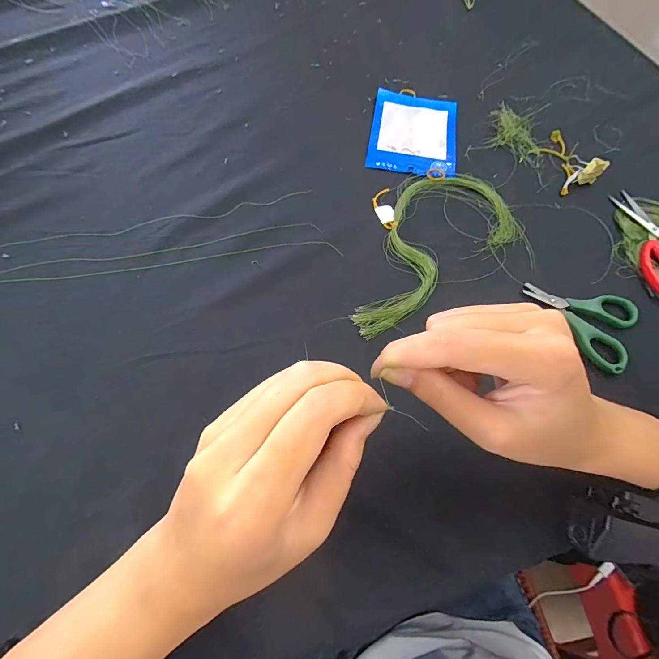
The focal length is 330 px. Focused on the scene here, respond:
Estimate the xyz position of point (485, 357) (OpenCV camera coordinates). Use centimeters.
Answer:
(6.4, 1.1, 13.5)

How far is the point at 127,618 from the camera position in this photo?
0.131 m

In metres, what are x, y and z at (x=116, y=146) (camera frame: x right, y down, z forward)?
(-0.228, -0.196, 0.352)

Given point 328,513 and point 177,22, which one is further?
point 177,22

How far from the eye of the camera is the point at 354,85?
434 millimetres

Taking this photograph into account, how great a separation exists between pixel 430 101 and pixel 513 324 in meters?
0.401

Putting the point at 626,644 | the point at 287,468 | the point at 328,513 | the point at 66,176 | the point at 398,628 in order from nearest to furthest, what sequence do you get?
the point at 287,468, the point at 328,513, the point at 66,176, the point at 398,628, the point at 626,644

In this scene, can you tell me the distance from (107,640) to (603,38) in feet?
2.695

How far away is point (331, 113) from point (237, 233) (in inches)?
8.32

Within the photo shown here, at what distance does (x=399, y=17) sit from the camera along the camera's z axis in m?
0.515

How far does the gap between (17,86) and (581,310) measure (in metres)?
0.662

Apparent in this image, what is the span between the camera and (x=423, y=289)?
0.300 m

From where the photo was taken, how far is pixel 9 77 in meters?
0.394

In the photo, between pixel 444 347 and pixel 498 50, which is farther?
pixel 498 50

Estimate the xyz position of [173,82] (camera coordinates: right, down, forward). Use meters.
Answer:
(-0.191, -0.302, 0.404)

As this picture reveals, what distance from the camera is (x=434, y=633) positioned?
14.52 inches

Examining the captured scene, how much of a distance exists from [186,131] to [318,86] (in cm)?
18.2

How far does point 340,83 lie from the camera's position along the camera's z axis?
0.435 meters

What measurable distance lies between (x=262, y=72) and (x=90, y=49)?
0.226 meters

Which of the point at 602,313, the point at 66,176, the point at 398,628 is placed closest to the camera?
the point at 602,313

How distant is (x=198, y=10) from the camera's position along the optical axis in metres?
0.477

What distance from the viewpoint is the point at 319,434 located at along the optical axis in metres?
0.117

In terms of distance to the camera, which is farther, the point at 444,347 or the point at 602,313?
the point at 602,313
